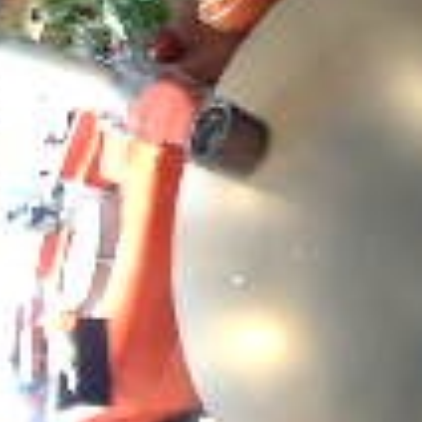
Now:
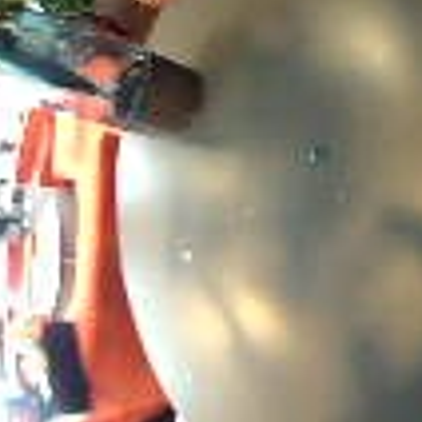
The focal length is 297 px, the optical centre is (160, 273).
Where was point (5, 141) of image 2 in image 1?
[52, 135]
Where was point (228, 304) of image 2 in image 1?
[270, 325]
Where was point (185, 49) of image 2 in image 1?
[255, 98]
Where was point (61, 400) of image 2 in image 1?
[84, 391]
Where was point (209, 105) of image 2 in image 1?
[273, 154]
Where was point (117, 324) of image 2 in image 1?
[149, 327]
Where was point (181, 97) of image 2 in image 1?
[249, 144]
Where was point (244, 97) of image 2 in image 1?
[307, 153]
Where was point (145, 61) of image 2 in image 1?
[223, 110]
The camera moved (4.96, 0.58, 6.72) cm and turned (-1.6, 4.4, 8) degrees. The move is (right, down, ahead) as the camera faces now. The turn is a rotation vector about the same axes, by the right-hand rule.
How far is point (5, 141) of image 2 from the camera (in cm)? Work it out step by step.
Match in image 1: (52, 135)
Lens distortion: too large to triangulate
Depth by eye ≈ 458.2 cm
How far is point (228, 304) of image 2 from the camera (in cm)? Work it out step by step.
Match in image 1: (270, 325)
Lens distortion: too large to triangulate
Depth by eye ≈ 33.5 cm
